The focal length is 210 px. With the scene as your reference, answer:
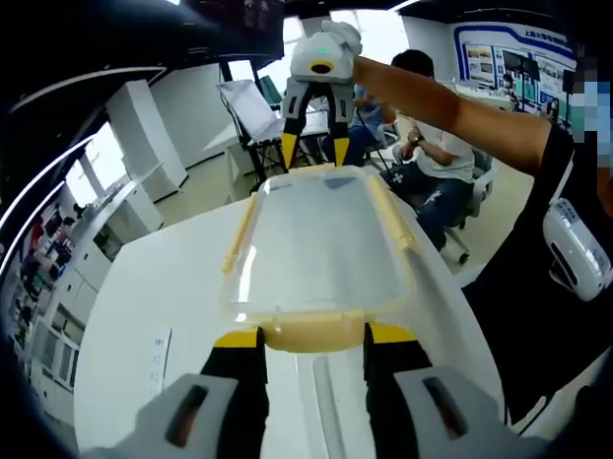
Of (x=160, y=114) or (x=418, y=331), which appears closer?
(x=418, y=331)

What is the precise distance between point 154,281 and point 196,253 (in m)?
0.173

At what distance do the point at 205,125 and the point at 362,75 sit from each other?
14.737 feet

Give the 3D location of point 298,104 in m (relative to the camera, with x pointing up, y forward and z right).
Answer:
(0.166, 0.242, -0.012)

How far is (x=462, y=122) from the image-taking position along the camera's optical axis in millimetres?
262

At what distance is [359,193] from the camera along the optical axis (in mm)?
230

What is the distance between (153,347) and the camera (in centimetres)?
31.5

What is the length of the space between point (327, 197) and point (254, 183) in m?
2.461

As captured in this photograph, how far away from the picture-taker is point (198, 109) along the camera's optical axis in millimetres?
3387

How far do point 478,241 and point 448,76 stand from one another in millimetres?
4025

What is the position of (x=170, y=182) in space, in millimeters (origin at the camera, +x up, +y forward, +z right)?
(866, 3204, -2548)

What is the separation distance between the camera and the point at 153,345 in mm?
320

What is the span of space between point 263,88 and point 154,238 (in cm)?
120.0

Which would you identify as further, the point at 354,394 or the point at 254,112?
the point at 254,112

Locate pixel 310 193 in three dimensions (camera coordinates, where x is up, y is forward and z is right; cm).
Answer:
(4.2, 24.3, 0.5)

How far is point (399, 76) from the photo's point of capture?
0.248m

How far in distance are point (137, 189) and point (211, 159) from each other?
2451mm

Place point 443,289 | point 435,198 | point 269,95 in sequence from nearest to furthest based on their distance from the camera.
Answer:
point 443,289
point 435,198
point 269,95

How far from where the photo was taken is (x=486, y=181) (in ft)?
2.155

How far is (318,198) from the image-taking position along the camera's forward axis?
0.773ft

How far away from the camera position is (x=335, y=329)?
0.105 m

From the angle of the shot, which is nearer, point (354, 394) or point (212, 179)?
point (354, 394)

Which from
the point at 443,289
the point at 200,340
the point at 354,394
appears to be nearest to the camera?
the point at 354,394
